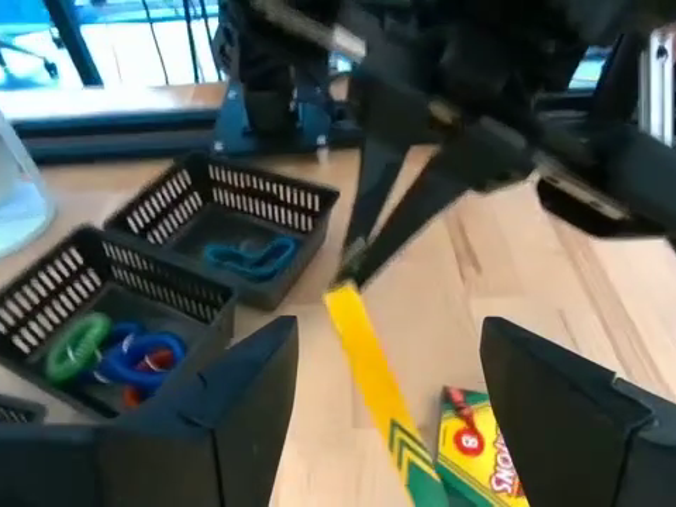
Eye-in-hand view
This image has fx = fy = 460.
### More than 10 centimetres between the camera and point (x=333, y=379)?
Yes.

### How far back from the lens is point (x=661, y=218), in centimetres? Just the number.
15.2

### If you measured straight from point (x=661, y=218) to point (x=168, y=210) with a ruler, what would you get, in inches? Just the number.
14.2

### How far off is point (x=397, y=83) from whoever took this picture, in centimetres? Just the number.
15.3

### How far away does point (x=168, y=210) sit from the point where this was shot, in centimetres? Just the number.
40.1

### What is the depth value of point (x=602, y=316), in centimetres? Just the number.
33.8

